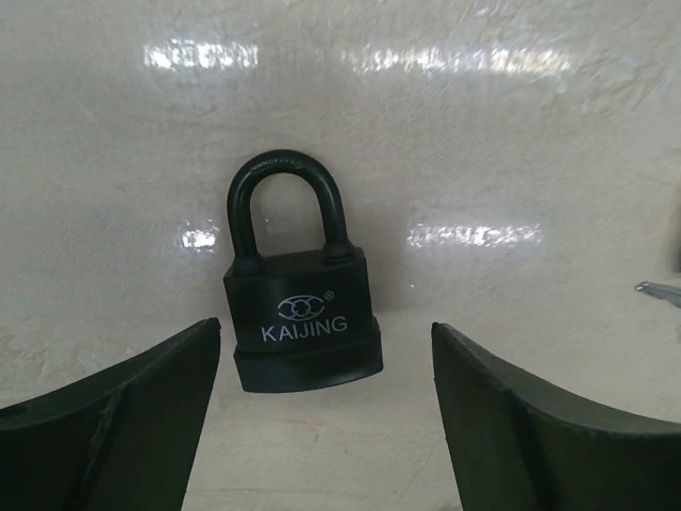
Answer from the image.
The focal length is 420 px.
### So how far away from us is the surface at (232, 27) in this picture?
138 millimetres

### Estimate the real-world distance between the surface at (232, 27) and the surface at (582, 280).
173 millimetres

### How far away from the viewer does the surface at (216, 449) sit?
203 millimetres

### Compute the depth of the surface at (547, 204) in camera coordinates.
168 millimetres

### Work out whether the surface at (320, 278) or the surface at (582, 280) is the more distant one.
the surface at (582, 280)

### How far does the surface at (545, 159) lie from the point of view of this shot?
161 millimetres

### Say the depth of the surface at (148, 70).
141 millimetres

